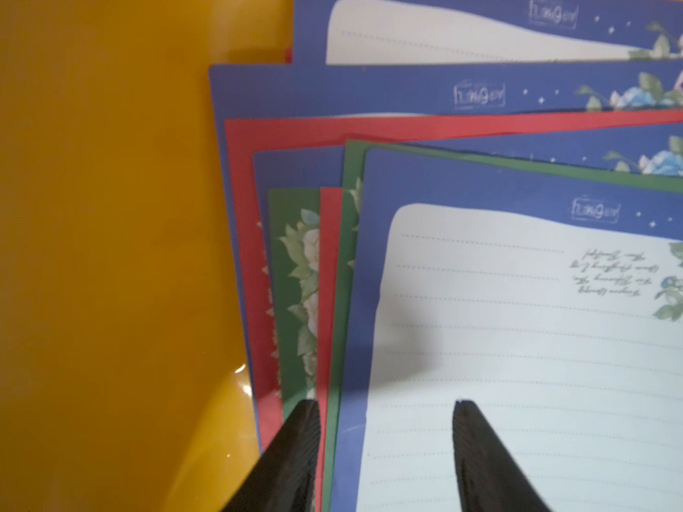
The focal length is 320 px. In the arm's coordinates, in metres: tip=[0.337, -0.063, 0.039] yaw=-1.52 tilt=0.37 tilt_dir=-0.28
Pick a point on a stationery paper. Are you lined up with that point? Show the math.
Stationery paper: at (624, 316)
Spot straight below the gripper: (376, 380)
Error right in the picture ≈ 0.085 m
Error up in the picture ≈ 0.022 m
Picture right, in the arm's axes = (cos(yaw), sin(yaw)) = (cos(-1.52), sin(-1.52)) = (0.051, -0.999)
Picture up, in the arm's axes = (-sin(yaw), cos(yaw)) = (0.999, 0.051)
Move = error right × picture right + error up × picture up = 0.085 × (0.051, -0.999) + 0.022 × (0.999, 0.051) = (0.026, -0.084) m
Goal = tip + move = (0.337, -0.063) + (0.026, -0.084) = (0.363, -0.147) m
Distance to move = √(0.026² + (-0.084)²) = 0.088 m
Lined up (within 0.02 m)? 0.088 ≥ 0.02, so no
